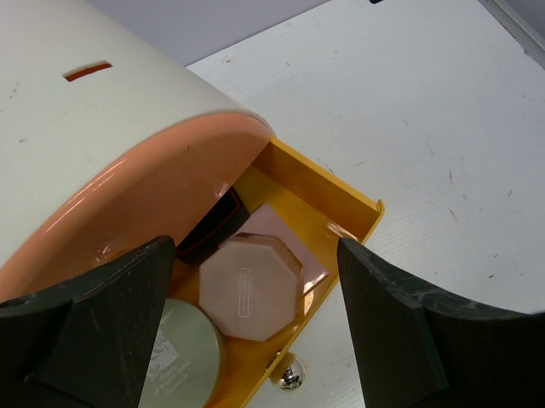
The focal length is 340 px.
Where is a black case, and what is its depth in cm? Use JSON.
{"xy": [213, 233], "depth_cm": 24.4}
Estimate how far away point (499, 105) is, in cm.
37.6
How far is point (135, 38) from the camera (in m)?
0.196
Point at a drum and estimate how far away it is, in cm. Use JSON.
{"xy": [103, 127], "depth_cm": 13.5}
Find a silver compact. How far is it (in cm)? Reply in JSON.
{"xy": [183, 370], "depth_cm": 20.0}
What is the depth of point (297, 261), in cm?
24.2
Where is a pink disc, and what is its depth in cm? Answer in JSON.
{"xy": [251, 285], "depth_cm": 21.3}
